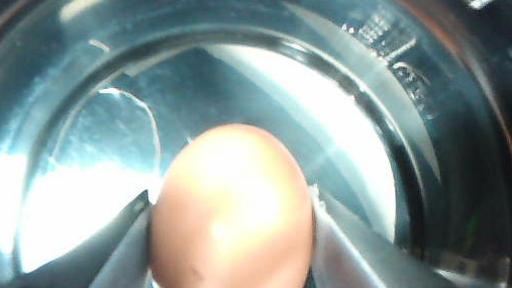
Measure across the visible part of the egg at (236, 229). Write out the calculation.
Actual size ~ 4.4 cm
Edge pixels: (150, 244), (312, 217)
Size in pixels = sqrt((312 - 150)**2 + (244 - 217)**2) = 164 px
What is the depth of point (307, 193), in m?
0.13
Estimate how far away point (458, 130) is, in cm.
15.6
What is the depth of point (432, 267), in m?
0.09
